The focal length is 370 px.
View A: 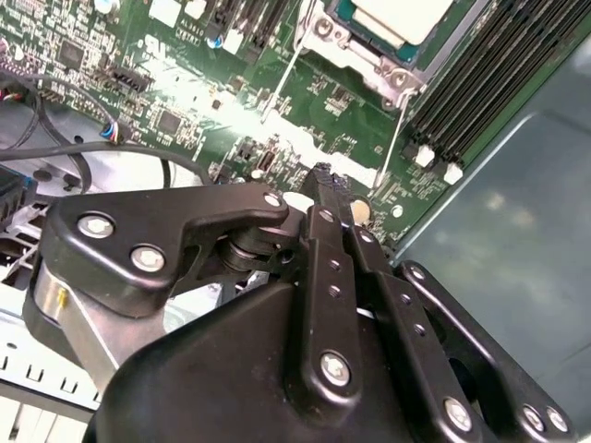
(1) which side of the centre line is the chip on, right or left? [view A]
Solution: Left
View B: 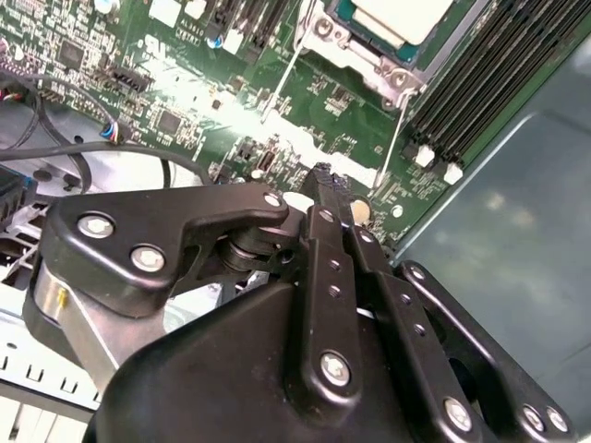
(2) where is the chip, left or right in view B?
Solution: Left
